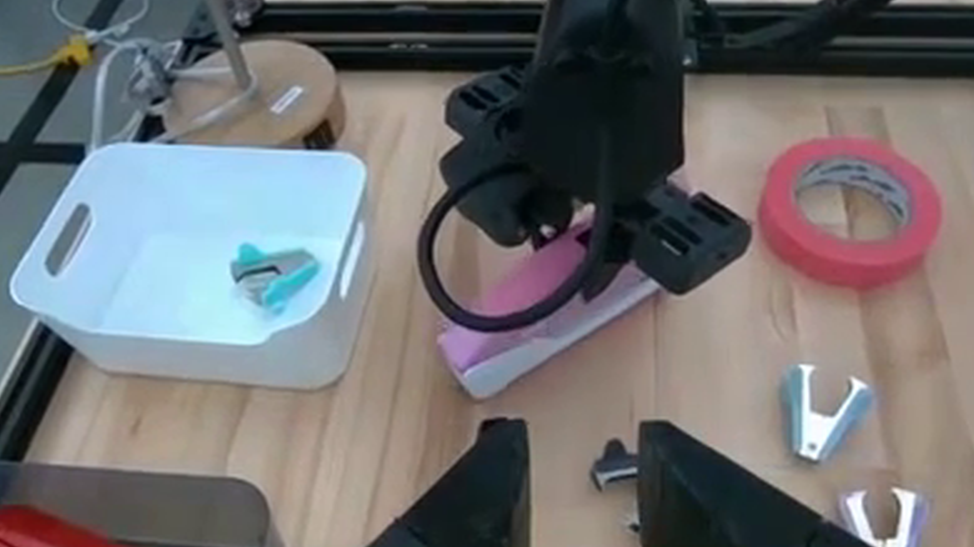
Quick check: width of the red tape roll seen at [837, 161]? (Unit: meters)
0.116 m.
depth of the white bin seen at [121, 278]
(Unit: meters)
0.557 m.
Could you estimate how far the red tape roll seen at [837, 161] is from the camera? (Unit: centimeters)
58.2 cm.
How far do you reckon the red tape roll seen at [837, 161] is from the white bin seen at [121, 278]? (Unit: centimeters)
51.3 cm.
